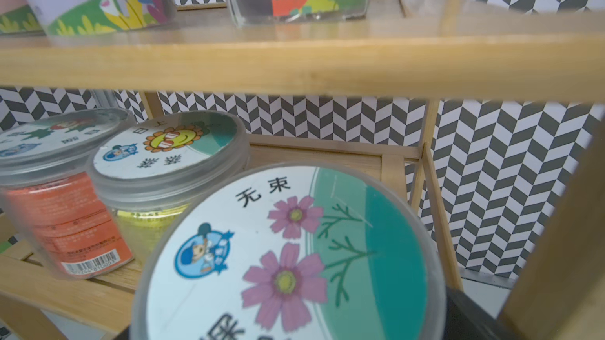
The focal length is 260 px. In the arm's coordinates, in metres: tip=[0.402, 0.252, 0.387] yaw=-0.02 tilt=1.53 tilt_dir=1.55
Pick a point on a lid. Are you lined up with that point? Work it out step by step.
Lid: at (248, 259)
Spot straight below the gripper: (296, 303)
Error right in the picture ≈ -0.012 m
Error up in the picture ≈ -0.003 m
Picture right, in the arm's axes = (cos(yaw), sin(yaw)) = (cos(-0.02), sin(-0.02)) = (1.000, -0.020)
Picture up, in the arm's axes = (-sin(yaw), cos(yaw)) = (0.020, 1.000)
Move = error right * picture right + error up * picture up = -0.012 * (1.000, -0.020) + (-0.003) * (0.020, 1.000) = (-0.012, -0.003) m
Goal = tip + move = (0.402, 0.252) + (-0.012, -0.003) = (0.390, 0.249) m
Length of the move = sqrt((-0.012)^2 + (-0.003)^2) = 0.012 m
Lined up (within 0.02 m)? 0.012 < 0.02, so yes
